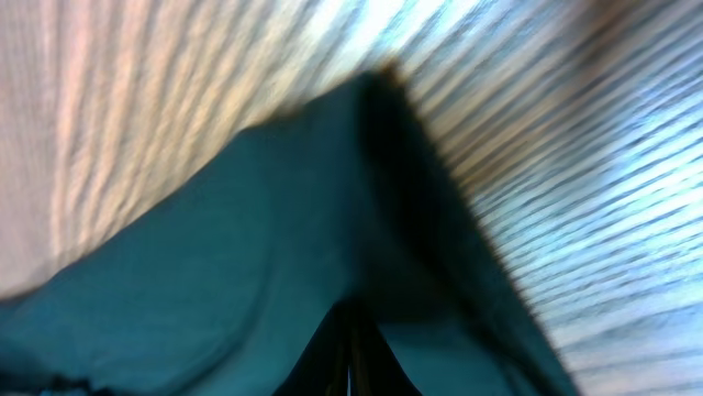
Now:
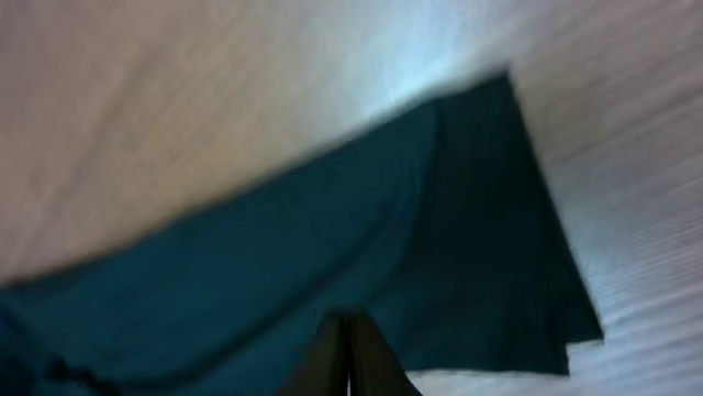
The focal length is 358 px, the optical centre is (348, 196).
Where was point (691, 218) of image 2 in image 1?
out of view
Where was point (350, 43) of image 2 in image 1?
out of view
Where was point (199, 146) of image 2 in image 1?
out of view
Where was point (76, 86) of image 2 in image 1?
out of view
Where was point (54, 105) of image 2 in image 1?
out of view
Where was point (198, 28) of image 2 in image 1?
out of view
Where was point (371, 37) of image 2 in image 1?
out of view
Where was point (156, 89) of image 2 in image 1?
out of view
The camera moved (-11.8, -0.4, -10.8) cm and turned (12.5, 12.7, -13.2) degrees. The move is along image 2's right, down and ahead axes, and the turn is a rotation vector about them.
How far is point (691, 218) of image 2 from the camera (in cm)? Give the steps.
Same point in image 1: out of view, so can't triangulate
Estimated depth ≈ 17.3 cm
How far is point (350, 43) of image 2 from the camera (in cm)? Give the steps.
Same point in image 1: out of view, so can't triangulate
Estimated depth ≈ 19.7 cm
